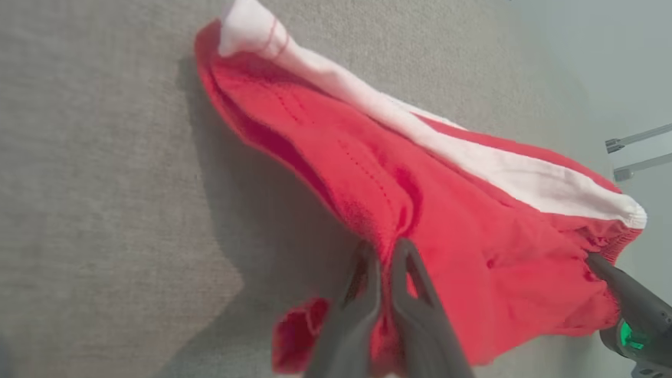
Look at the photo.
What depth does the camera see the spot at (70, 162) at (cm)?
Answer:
11.3
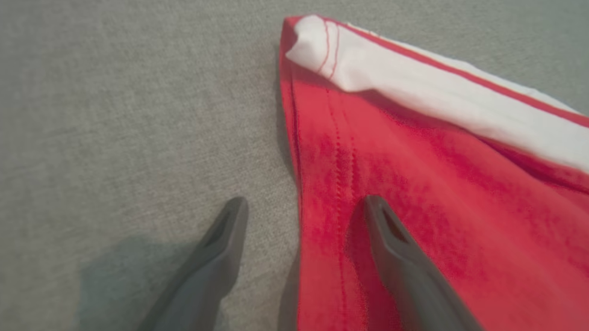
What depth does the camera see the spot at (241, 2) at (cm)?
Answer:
13.2
